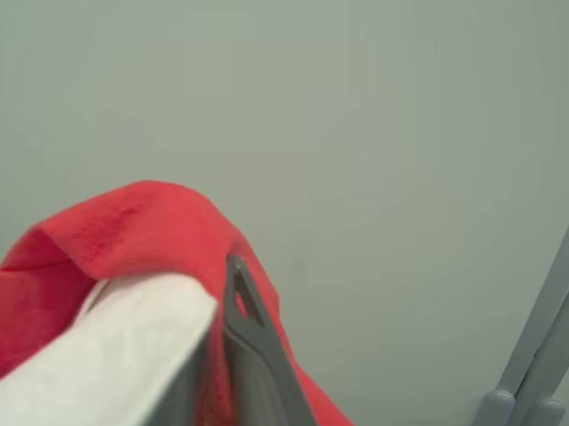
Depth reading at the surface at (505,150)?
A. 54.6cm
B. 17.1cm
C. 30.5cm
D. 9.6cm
A. 54.6cm
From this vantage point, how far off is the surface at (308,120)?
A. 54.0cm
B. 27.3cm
A. 54.0cm
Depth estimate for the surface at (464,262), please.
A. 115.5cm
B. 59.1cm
B. 59.1cm
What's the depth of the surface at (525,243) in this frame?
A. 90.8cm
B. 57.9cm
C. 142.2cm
B. 57.9cm
